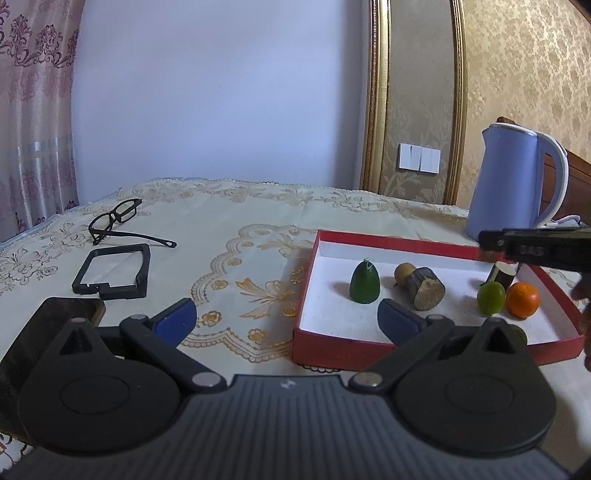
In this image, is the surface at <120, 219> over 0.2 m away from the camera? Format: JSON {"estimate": true}
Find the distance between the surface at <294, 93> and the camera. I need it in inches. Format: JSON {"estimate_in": 35.0}
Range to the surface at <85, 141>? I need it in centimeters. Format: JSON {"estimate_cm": 90.1}
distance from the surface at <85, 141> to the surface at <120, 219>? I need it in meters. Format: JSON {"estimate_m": 0.854}
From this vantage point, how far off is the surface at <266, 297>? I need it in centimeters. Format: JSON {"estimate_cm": 26.0}
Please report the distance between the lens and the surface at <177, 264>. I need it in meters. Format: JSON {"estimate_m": 0.309}
